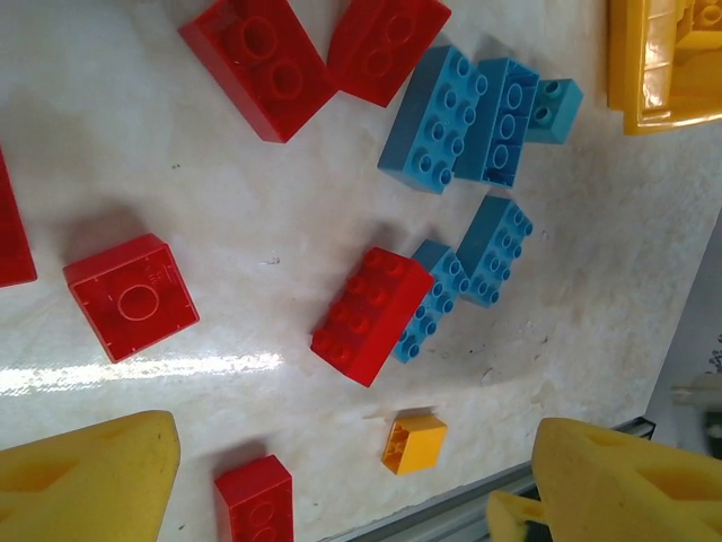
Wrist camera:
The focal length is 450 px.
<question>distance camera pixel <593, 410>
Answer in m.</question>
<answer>0.514 metres.</answer>
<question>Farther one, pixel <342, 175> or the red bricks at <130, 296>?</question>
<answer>Pixel <342, 175>.</answer>
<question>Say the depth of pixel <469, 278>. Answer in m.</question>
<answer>0.265 metres.</answer>
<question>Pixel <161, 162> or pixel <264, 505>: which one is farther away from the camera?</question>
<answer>Pixel <264, 505>.</answer>
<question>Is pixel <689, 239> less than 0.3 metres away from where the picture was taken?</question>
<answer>No.</answer>
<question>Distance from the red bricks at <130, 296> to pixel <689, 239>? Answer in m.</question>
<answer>0.649 metres.</answer>
